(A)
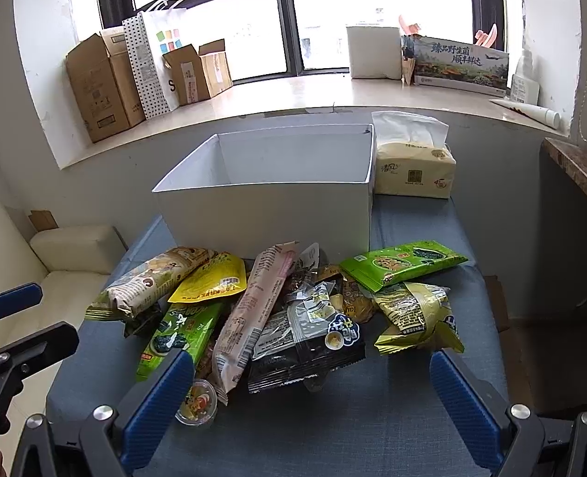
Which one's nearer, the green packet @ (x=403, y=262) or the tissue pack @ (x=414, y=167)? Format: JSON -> {"estimate": "green packet"}
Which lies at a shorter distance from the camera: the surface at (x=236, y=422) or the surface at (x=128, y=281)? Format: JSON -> {"estimate": "surface at (x=236, y=422)"}
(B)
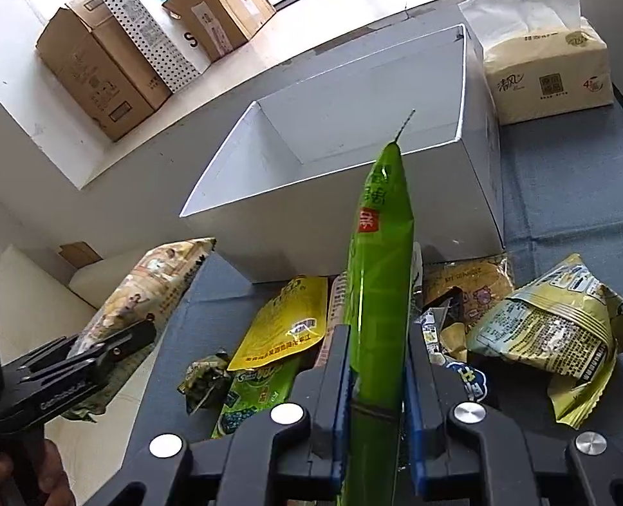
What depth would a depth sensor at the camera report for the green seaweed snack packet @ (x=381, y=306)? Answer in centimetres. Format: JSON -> {"estimate_cm": 9.2}
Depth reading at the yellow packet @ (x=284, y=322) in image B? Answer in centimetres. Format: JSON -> {"estimate_cm": 32.9}
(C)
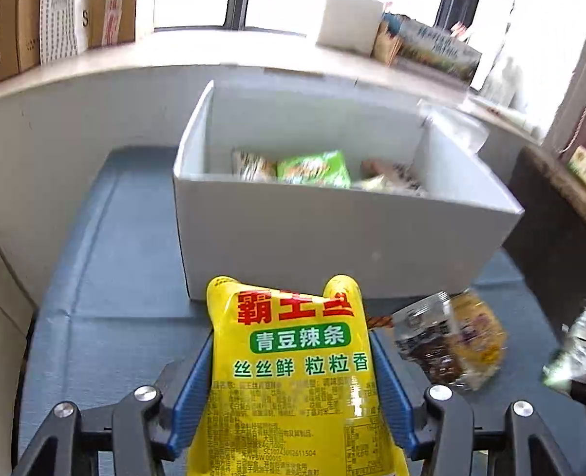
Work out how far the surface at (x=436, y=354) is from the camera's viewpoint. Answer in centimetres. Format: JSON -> {"estimate_cm": 21.1}
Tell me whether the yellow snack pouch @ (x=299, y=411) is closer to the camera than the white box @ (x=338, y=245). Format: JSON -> {"estimate": true}
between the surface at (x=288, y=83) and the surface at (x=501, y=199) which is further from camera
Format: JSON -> {"estimate": "surface at (x=288, y=83)"}
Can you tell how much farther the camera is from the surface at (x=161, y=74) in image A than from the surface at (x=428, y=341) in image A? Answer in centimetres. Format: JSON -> {"estimate_cm": 54.5}
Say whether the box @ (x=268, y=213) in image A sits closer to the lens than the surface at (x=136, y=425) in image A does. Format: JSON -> {"estimate": false}
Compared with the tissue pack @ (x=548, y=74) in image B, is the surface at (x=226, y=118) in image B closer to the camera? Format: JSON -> {"estimate": false}
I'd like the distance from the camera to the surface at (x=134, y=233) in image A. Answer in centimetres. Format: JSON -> {"estimate_cm": 86.3}
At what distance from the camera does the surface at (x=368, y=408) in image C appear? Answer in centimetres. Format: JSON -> {"estimate_cm": 8.3}
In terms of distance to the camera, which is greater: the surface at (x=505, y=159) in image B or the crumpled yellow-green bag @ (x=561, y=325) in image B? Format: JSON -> {"estimate": "surface at (x=505, y=159) in image B"}
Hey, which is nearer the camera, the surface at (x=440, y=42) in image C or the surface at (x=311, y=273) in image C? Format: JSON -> {"estimate": "surface at (x=311, y=273) in image C"}
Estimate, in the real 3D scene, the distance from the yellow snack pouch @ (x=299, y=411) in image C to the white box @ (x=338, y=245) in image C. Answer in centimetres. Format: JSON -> {"estimate_cm": 13.8}
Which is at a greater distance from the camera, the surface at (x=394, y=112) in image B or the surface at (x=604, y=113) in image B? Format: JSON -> {"estimate": "surface at (x=394, y=112) in image B"}
